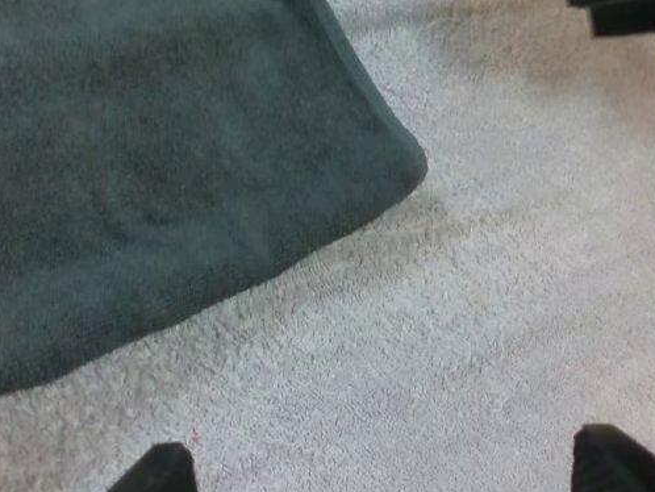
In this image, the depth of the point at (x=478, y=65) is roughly 49.4 cm.
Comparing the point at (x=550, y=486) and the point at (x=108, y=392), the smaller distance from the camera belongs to the point at (x=108, y=392).
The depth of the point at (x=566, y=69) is 54.1 cm.
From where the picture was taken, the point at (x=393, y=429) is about 36.7 cm away.
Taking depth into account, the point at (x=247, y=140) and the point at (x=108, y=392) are 13.8 cm apart.
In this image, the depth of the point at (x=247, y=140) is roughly 38.3 cm.
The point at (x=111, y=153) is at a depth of 34.4 cm.
